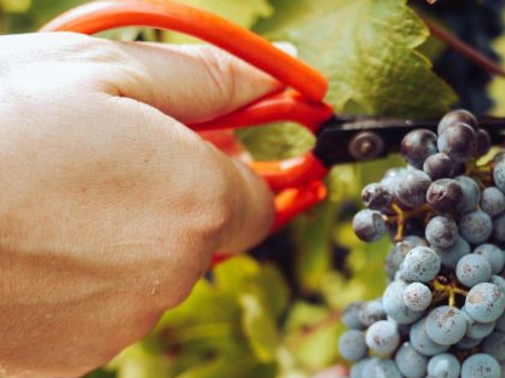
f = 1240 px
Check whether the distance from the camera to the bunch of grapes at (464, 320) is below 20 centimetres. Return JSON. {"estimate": false}
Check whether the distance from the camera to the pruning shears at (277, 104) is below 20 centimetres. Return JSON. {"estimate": false}
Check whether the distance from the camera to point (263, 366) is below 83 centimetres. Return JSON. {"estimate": true}
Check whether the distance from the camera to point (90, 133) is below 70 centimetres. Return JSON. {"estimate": true}
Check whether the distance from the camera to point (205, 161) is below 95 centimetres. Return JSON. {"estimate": true}
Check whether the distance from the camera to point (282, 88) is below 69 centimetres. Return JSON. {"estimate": true}
